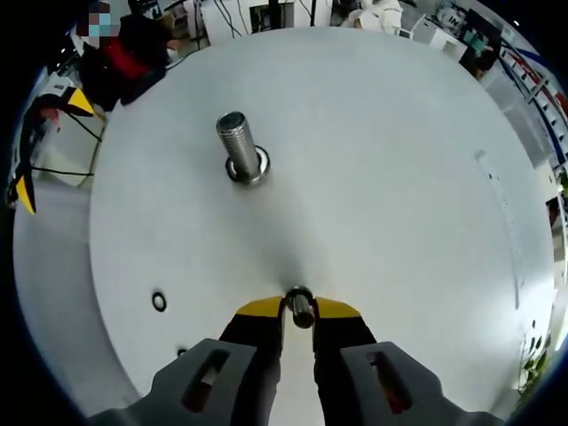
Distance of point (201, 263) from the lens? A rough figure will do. 14 cm
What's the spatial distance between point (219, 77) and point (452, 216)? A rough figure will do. 35 cm
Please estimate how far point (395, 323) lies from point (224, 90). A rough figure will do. 32 cm
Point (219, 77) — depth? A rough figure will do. 21 cm
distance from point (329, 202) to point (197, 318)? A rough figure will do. 15 cm
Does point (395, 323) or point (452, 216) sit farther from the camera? Point (452, 216)
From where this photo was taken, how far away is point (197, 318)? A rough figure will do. 13 cm
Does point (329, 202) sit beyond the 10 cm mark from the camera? Yes
